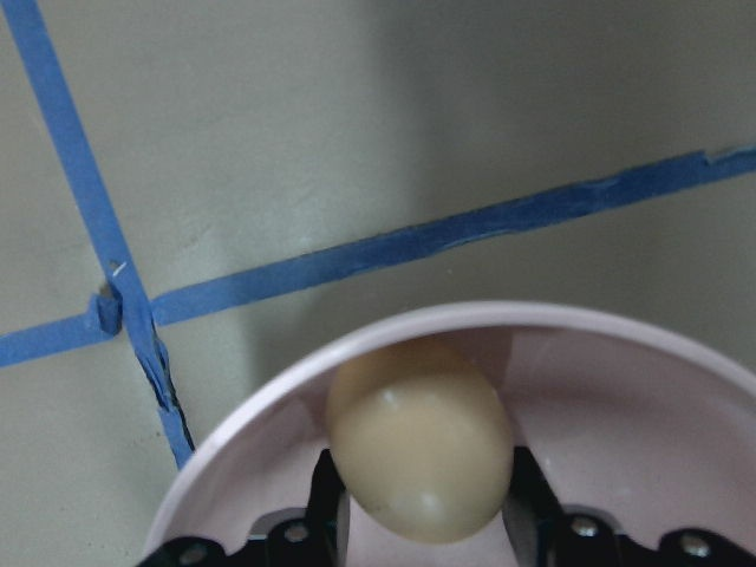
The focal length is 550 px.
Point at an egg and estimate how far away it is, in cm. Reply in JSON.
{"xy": [418, 425], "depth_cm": 12.9}
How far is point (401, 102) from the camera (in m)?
0.16
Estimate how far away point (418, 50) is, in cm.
15.3
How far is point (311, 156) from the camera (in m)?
0.16
